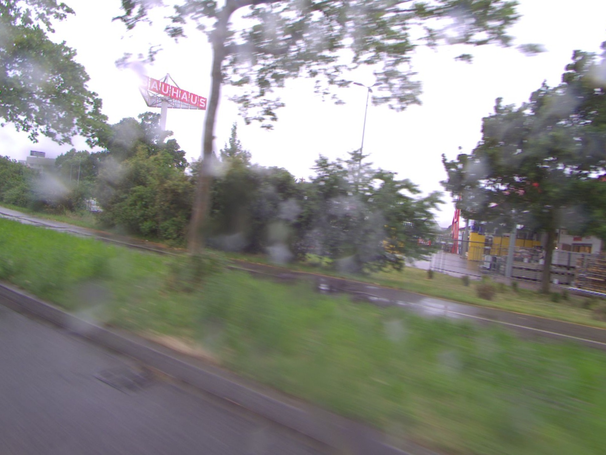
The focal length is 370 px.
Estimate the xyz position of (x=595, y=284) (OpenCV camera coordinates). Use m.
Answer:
(15.18, 2.83, 18.53)

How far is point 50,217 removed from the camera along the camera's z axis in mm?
25225

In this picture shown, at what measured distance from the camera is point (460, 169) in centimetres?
1529

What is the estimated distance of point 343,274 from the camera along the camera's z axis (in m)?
12.1

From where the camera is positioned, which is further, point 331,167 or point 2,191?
point 2,191

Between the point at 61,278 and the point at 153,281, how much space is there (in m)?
1.42

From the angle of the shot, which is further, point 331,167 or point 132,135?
point 132,135

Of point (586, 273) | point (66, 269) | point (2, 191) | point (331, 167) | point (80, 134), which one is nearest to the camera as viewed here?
point (66, 269)

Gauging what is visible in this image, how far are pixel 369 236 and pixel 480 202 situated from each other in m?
8.21

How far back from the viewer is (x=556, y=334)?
6914 millimetres

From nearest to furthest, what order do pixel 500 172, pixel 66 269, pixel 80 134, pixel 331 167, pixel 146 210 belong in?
pixel 66 269
pixel 331 167
pixel 500 172
pixel 80 134
pixel 146 210

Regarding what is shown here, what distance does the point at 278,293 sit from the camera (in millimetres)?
6529

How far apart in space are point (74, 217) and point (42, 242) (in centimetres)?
1723

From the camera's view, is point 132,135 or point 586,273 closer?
point 586,273

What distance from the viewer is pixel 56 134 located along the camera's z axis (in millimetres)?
15891

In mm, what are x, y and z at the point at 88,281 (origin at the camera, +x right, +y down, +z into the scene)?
(-3500, 854, 6278)

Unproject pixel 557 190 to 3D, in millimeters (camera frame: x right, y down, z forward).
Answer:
(8583, -1195, 12194)

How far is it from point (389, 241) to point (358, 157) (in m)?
3.21

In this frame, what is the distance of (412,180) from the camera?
41.3 feet

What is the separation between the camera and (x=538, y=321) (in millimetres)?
8037

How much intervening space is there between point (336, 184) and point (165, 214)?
856cm

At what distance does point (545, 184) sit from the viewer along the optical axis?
12861mm

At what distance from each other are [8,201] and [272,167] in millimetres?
29960
